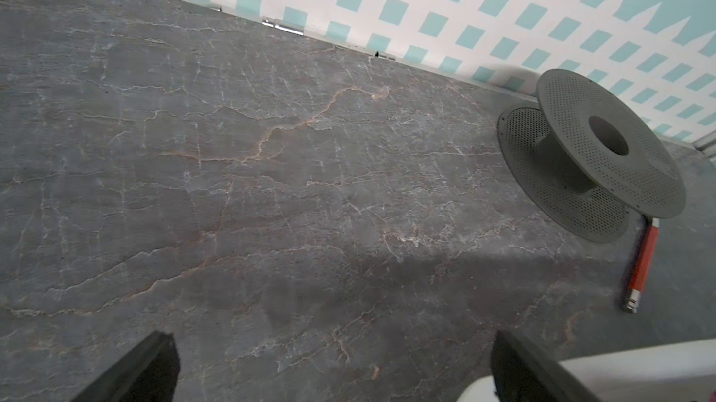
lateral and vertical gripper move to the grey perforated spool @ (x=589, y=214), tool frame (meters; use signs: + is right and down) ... +0.316, +0.144
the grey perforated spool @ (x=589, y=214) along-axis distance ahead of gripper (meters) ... 0.272
